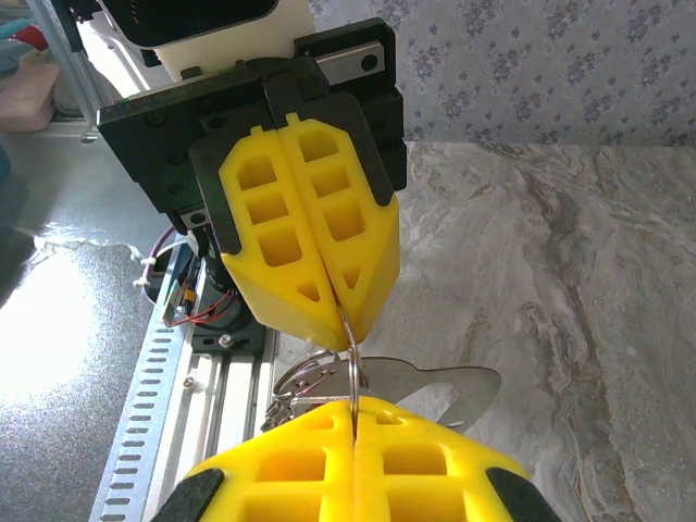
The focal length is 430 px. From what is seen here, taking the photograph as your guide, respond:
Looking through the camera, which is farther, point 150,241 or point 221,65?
point 150,241

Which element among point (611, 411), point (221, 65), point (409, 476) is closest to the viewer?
point (409, 476)

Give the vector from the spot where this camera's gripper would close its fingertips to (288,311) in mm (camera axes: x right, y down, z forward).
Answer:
(-17, -22, 18)

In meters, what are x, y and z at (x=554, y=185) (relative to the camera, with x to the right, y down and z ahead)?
(0.289, -0.108, 0.597)

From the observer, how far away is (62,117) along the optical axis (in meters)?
0.647

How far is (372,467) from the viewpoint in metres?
0.065

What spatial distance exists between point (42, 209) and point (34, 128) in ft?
0.614

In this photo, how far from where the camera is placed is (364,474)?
6.3 centimetres

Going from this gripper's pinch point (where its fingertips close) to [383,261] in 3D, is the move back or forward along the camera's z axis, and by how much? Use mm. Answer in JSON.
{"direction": "forward", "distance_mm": 21}

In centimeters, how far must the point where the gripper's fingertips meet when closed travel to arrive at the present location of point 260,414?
31.1

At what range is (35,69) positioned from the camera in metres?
0.687

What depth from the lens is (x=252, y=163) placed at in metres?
0.122

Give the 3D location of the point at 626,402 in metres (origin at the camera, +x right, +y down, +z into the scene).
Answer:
(0.262, 0.133, 0.396)

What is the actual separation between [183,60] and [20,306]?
429 mm

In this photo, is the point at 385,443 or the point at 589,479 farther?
the point at 589,479

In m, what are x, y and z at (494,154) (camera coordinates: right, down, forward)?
(0.218, -0.160, 0.636)

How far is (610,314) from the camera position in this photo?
0.460 metres

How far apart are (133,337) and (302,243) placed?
37.7 centimetres

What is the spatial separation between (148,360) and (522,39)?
0.628 metres

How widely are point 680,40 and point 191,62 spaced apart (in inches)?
29.45

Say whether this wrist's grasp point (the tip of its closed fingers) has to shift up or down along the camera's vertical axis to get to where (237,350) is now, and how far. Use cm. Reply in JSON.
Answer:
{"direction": "down", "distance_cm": 5.1}

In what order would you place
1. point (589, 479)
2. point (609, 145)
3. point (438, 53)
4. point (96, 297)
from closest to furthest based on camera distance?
point (589, 479) < point (96, 297) < point (438, 53) < point (609, 145)

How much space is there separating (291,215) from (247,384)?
317 millimetres

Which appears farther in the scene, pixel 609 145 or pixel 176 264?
pixel 609 145

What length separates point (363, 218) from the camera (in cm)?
11.6

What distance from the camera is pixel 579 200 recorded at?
1.898 ft

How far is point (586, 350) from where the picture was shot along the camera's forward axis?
43.0 centimetres
